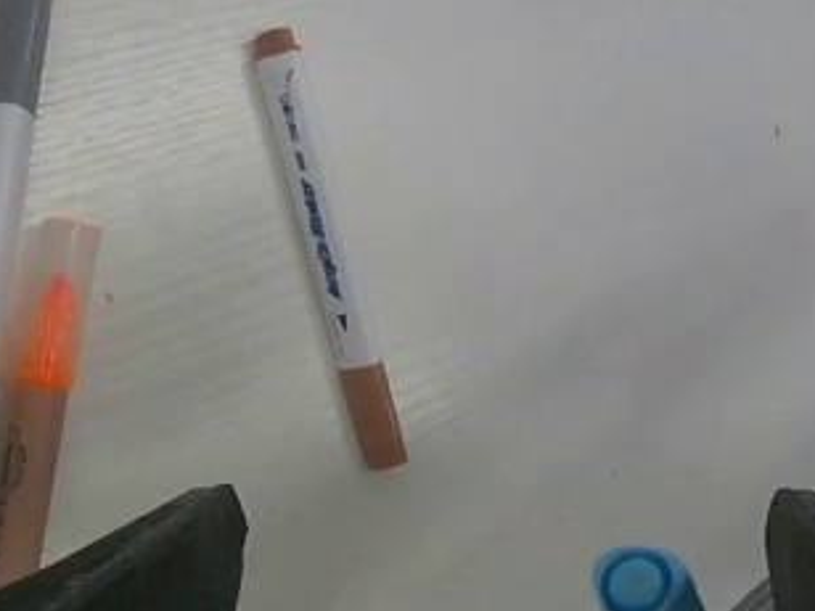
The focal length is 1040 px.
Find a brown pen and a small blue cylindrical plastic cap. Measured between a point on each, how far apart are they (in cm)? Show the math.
Brown pen: pixel (281, 72), depth ~ 27.2 cm
Small blue cylindrical plastic cap: pixel (646, 588), depth ~ 13.1 cm
Gap in the image plane ~ 13.7 cm
Depth gap = 27.2 - 13.1 = 14.1 cm
Straight-line distance = sqrt(gap in the image plane**2 + depth gap**2) = sqrt(13.7**2 + 14.1**2) = 19.7 cm
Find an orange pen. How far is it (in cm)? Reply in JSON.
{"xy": [64, 260], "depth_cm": 23.7}
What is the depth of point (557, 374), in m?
0.348
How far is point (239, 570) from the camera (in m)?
0.147
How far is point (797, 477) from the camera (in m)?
0.445
